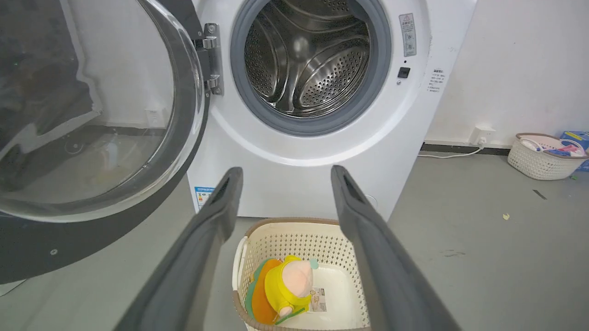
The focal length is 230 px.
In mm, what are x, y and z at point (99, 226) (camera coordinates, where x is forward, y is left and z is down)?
(318, 280, 97)

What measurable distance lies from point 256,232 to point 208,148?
240 mm

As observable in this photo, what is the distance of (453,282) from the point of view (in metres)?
0.588

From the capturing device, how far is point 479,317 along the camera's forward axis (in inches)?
20.21

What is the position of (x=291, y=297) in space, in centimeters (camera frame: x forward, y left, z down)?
(41.5, 0.1, 25.8)

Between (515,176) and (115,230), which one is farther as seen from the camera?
(515,176)

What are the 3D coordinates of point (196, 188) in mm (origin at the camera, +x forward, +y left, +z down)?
(632, 268, 82)

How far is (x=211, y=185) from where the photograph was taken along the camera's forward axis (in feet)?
2.048

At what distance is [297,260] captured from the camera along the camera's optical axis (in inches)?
18.21

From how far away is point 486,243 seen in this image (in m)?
0.701

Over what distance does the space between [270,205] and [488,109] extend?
3.896 ft

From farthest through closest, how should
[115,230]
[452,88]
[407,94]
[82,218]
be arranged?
[452,88], [407,94], [115,230], [82,218]

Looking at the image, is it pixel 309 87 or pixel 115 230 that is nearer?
pixel 115 230

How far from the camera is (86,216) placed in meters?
0.238

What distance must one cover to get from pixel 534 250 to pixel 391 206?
51.5 centimetres

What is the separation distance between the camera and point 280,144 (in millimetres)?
577

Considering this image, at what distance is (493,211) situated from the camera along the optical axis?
832 mm

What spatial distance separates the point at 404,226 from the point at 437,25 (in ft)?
1.964

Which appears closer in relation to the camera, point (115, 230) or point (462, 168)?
point (115, 230)

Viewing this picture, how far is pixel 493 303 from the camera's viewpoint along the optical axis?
54.1cm

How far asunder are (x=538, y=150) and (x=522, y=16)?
0.603 m

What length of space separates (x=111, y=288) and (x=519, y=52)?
66.86 inches

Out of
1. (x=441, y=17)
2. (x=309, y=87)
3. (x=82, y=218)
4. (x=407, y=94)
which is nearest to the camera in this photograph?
(x=82, y=218)
